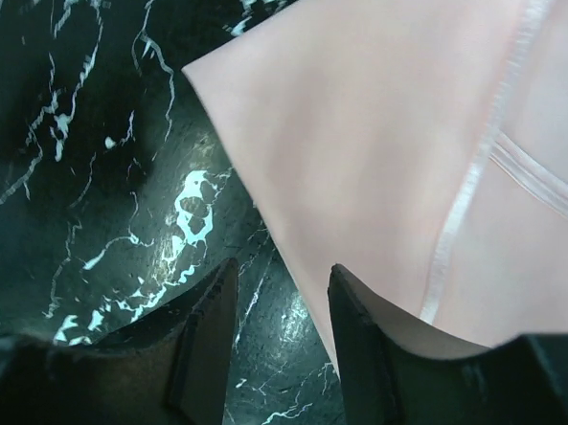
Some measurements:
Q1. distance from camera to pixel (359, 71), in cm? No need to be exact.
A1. 19 cm

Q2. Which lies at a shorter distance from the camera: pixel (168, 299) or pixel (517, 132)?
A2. Pixel (517, 132)

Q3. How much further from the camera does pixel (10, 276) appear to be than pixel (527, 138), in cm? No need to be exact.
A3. 5 cm

